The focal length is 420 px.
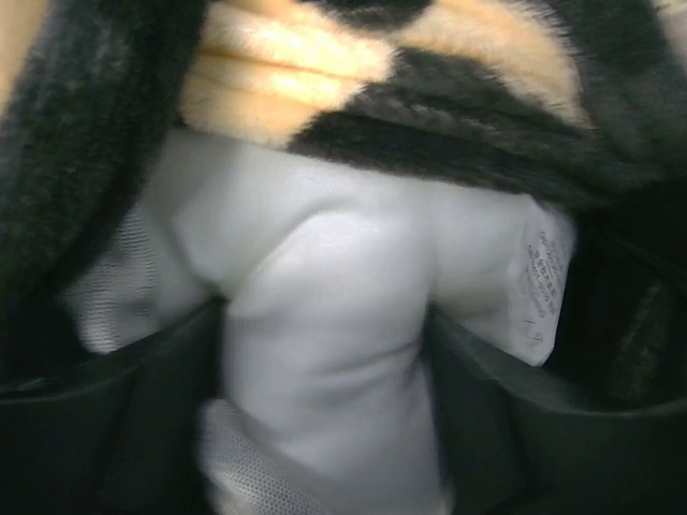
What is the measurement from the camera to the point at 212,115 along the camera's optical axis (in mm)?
98

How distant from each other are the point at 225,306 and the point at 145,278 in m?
0.021

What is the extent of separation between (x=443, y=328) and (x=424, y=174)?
1.69 inches

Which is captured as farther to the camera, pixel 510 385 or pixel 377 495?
pixel 377 495

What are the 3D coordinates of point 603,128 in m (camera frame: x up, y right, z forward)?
(0.040, 0.079, 0.126)

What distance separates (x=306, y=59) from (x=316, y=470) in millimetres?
103

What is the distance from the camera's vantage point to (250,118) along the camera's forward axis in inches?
3.89

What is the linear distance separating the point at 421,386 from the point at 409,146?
0.066 metres

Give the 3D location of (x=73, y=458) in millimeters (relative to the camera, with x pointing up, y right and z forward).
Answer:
(-31, -42, 65)

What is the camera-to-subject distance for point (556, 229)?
0.131 metres

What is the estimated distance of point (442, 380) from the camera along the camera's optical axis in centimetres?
12.0

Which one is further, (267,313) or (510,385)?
(267,313)

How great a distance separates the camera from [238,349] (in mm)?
110

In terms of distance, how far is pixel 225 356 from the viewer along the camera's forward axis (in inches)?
4.49

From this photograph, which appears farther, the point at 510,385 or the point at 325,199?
the point at 325,199

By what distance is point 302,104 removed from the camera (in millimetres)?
99

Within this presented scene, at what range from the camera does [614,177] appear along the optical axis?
128 millimetres

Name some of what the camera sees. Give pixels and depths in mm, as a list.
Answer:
- plain white pillow [322, 279]: 103 mm
